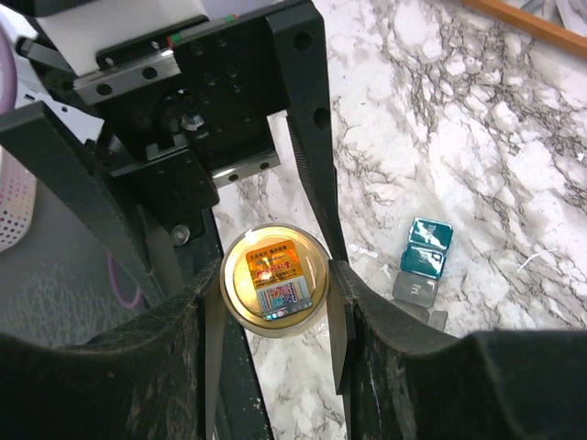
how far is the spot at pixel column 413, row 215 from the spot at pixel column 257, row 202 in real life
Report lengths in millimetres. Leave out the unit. 194
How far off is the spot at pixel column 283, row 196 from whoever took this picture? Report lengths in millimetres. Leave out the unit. 458
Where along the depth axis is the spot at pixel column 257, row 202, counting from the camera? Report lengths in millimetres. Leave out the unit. 470
